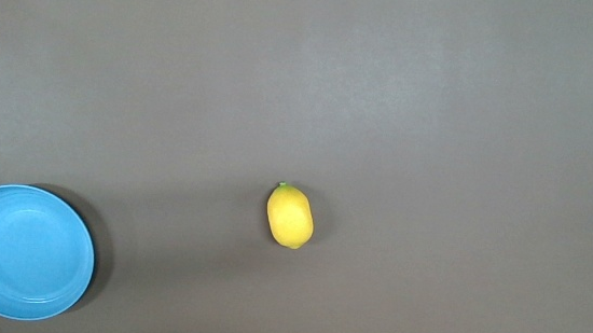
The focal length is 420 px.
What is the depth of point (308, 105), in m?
0.583
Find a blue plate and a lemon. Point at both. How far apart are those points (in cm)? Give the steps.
Blue plate: at (29, 249), depth ≈ 60.7 cm
Lemon: at (291, 222), depth ≈ 55.1 cm
Difference across the image ≈ 39.0 cm
Depth difference = 60.7 - 55.1 = 5.6 cm
Straight-line distance = √(difference across the image² + depth difference²) = √(39.0² + 5.6²) = 39.4 cm
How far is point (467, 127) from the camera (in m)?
0.592
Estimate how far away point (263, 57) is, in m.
0.571
